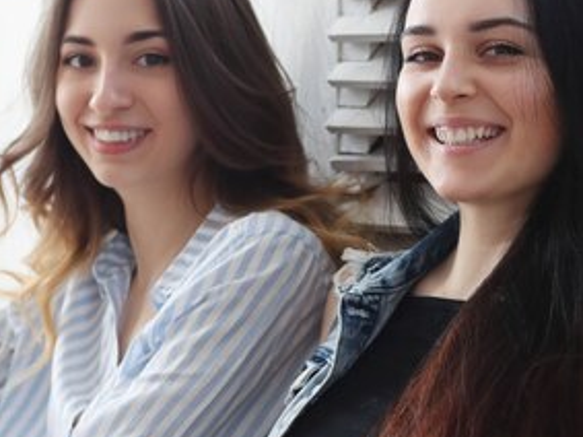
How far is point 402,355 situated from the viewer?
4.95ft

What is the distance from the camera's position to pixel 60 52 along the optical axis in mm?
1788

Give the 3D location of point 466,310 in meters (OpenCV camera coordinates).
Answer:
(0.15, 0.08, 1.40)

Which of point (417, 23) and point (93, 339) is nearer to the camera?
point (417, 23)

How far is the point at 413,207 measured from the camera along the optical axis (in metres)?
1.67

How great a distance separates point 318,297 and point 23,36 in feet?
2.05

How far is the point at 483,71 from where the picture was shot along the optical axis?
143 centimetres

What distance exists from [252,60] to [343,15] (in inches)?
4.3

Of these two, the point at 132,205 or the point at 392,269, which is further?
the point at 132,205

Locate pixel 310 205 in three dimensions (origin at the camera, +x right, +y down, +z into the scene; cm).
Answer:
(2, -1, 171)

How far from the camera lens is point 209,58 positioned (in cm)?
171

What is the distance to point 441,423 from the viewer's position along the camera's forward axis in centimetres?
134

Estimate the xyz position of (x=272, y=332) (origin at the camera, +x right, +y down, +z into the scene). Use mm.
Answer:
(-18, 113, 1633)

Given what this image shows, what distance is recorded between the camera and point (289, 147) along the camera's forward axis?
175cm

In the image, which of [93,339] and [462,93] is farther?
[93,339]

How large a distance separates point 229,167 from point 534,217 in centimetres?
43

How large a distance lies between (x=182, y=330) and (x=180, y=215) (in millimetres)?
230

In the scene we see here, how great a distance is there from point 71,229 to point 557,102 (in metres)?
0.68

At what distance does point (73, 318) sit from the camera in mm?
1827

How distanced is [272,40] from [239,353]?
41cm

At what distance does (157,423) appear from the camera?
5.14ft
